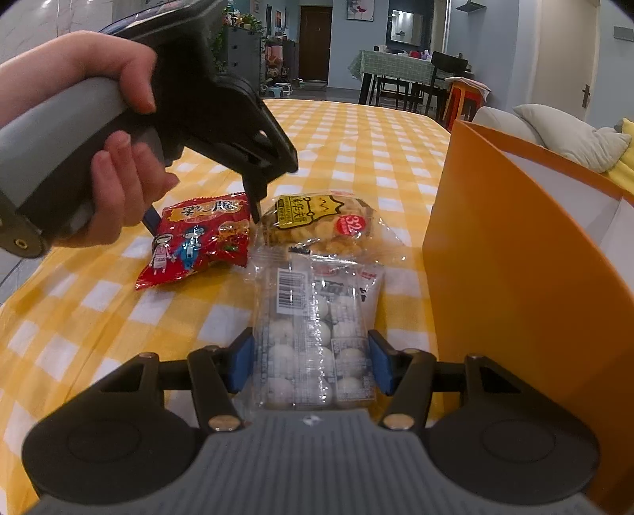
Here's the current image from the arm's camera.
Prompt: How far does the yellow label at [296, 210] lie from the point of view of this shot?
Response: Around 213 mm.

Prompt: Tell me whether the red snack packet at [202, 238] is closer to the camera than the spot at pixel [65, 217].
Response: No.

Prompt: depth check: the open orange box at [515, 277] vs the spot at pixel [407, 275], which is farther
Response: The spot at pixel [407, 275], it's more distant.

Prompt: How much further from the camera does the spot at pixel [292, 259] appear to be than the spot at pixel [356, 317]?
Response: Something like 23 mm.

